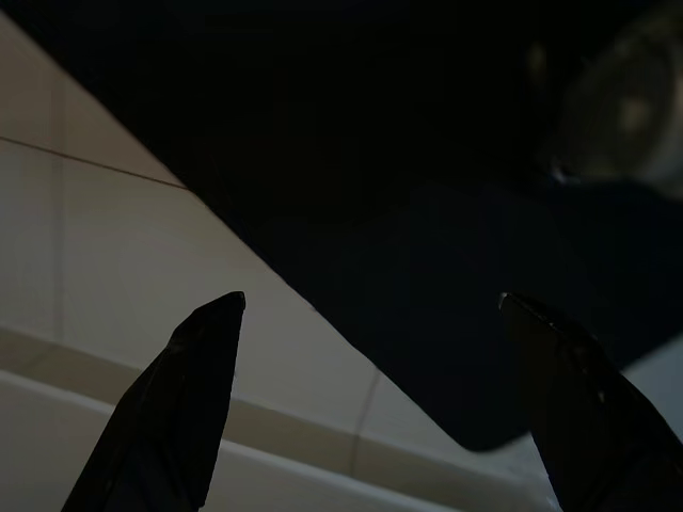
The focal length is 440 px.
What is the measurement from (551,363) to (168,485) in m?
0.07

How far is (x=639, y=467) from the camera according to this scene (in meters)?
0.06

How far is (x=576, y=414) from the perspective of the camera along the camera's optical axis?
0.08m

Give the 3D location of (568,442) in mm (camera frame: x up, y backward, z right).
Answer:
(-35, -79, 41)

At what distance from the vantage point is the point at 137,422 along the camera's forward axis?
0.07m

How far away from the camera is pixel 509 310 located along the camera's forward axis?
0.10 m

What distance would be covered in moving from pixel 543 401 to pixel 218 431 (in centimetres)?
6.7

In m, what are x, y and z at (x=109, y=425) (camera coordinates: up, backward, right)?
(-0.027, -0.067, -0.037)

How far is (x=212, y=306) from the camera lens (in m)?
0.10

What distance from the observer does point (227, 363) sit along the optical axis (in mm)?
98

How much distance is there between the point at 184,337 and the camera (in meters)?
0.08

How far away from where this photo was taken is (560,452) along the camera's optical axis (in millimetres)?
82

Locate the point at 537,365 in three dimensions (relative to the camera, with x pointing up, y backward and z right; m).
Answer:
(-0.024, -0.091, 0.040)

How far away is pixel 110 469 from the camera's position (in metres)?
0.06

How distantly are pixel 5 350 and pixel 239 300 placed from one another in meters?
1.06
